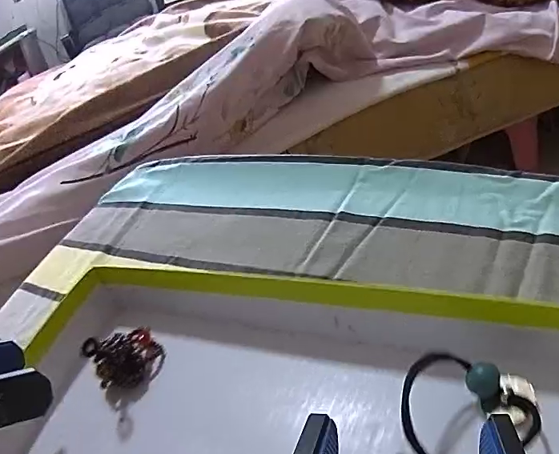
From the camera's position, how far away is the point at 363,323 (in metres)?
0.20

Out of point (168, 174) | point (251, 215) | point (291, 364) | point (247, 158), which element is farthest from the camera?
point (168, 174)

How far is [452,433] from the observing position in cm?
16.1

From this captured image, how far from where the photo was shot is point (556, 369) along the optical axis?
159 mm

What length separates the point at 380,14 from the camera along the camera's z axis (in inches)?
31.68

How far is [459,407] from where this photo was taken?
0.552 feet

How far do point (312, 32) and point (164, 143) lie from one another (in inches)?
10.68

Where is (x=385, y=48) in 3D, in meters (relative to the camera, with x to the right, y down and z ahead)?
(0.166, -0.310, 0.797)

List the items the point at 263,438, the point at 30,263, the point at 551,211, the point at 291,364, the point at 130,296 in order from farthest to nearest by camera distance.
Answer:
the point at 30,263
the point at 130,296
the point at 551,211
the point at 291,364
the point at 263,438

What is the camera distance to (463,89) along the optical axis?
0.81m

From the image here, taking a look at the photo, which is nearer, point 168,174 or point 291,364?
point 291,364

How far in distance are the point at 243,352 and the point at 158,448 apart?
61 millimetres

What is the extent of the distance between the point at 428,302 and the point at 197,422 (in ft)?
0.37

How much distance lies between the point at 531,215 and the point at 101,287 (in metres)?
0.25

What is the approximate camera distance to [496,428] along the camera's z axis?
3.75 inches

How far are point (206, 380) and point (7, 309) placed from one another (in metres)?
0.22

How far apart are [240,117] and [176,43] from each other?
0.67 meters

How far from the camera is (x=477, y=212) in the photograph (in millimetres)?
254

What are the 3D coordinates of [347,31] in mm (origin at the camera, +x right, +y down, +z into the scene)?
(93, -318, 753)

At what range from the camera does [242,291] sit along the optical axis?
0.23 m

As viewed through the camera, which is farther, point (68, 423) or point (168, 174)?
point (168, 174)

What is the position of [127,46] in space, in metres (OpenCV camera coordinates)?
(-0.519, -0.594, 1.496)

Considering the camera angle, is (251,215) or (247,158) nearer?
(251,215)
